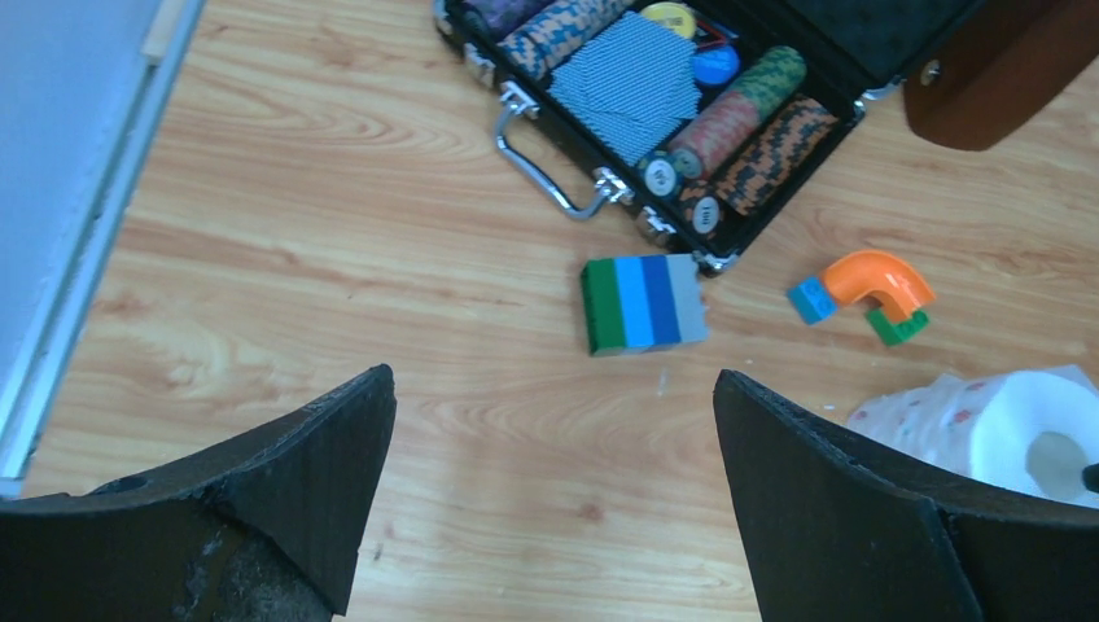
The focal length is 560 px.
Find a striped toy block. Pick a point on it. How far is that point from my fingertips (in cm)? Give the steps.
Where the fingertips would meet: pixel (554, 381), depth ≈ 14.9 cm
Striped toy block: pixel (644, 302), depth ≈ 38.6 cm
Ahead = object depth − fingertip depth = 38.6 − 14.9 = 23.7 cm
Right of the fingertips ≈ 6.0 cm
Down from the fingertips ≈ -2.7 cm
Distance = √(ahead² + right² + down²) = √(23.7² + 6.0² + (-2.7)²) = 24.6 cm
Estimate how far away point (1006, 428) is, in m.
0.308
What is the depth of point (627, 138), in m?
0.427
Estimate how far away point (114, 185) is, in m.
0.428
